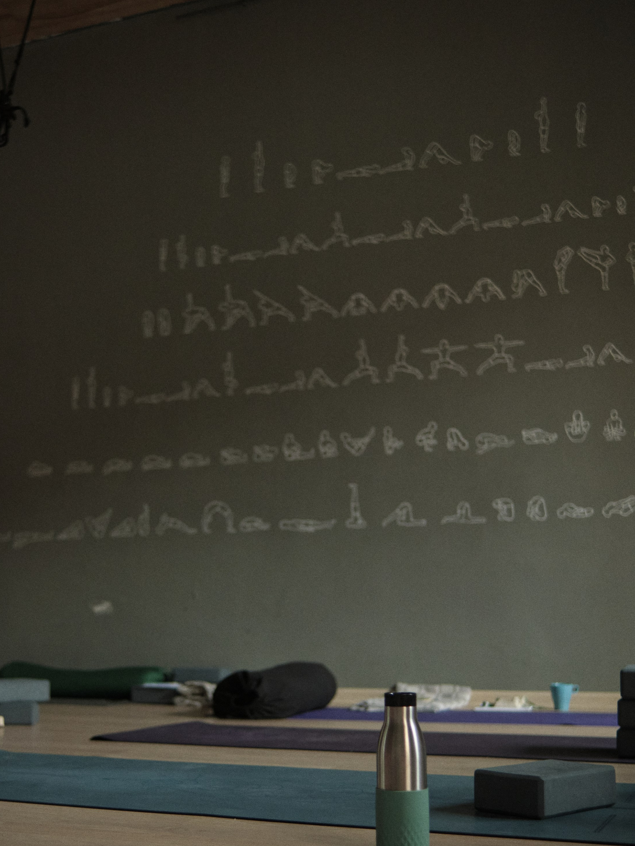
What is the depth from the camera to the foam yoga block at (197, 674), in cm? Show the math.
Opposite edges: (171, 674), (228, 674)
True span across the line of sight ~ 26.5 cm
Span in pixels = 228 - 171 = 57 px
Focal length ~ 1150 px
Distance = focal length * true span / span in pixels = 1150 * 26.5 / 57 = 534.6 cm
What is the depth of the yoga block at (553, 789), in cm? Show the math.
Opposite edges: (474, 797), (615, 781)
True span across the line of sight ~ 26.2 cm
Span in pixels = sqrt((615 - 474)**2 + (797 - 781)**2) = 142 px
Distance = focal length * true span / span in pixels = 1150 * 26.2 / 142 = 212.2 cm
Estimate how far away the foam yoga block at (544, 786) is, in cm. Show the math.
Opposite edges: (474, 788), (615, 788)
True span across the line of sight ~ 26.1 cm
Span in pixels = 615 - 474 = 141 px
Distance = focal length * true span / span in pixels = 1150 * 26.1 / 141 = 212.9 cm
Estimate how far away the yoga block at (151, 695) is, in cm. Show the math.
Opposite edges: (130, 693), (177, 693)
True span across the line of sight ~ 20.9 cm
Span in pixels = 177 - 130 = 47 px
Distance = focal length * true span / span in pixels = 1150 * 20.9 / 47 = 511.4 cm
